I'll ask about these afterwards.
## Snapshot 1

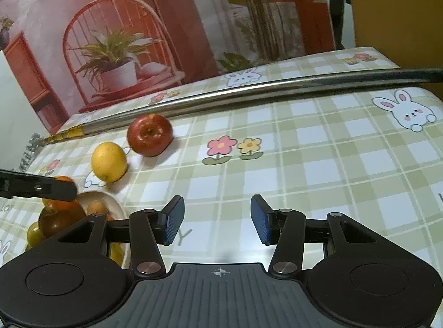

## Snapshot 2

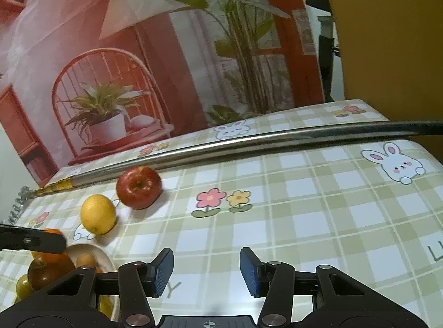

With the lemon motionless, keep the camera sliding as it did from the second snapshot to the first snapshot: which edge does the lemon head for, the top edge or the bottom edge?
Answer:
the top edge
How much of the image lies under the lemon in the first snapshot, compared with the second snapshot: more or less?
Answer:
more
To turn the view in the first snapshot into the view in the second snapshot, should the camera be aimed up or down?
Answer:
up
